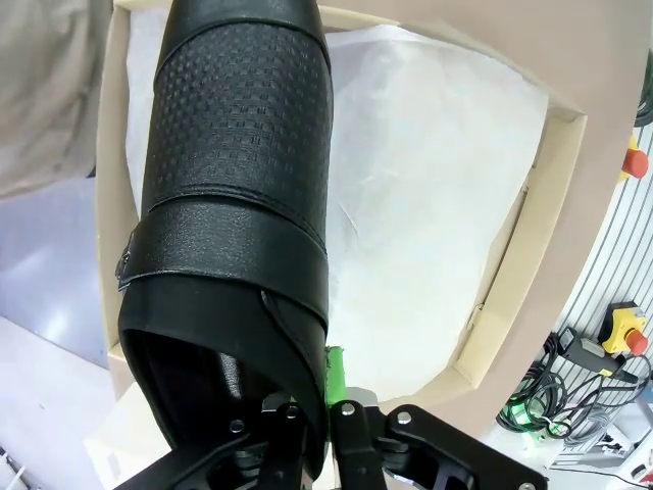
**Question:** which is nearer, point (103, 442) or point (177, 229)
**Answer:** point (177, 229)

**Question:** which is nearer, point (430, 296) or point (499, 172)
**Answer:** point (499, 172)

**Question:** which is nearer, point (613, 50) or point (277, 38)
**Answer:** point (277, 38)

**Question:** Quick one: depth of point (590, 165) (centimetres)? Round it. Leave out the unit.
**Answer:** 33

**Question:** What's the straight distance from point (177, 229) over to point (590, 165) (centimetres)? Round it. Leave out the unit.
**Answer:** 42

